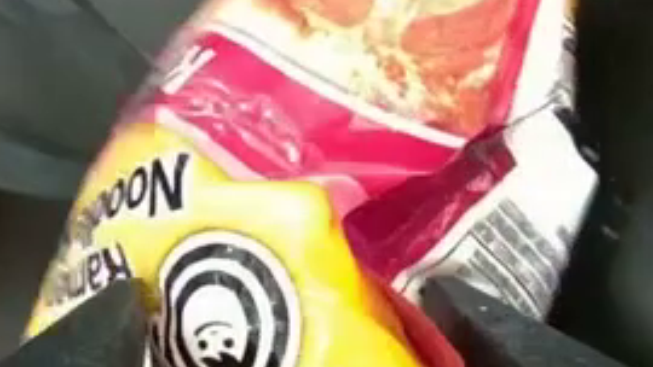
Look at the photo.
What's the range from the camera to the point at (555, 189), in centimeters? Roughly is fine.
11 centimeters.

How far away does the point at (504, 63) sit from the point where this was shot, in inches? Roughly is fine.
4 inches.

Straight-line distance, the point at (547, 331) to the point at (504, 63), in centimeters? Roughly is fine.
4 centimeters.

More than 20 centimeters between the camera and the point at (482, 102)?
No.

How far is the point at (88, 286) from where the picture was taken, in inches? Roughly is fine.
4 inches.

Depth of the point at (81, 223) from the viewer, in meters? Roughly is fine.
0.12 meters.

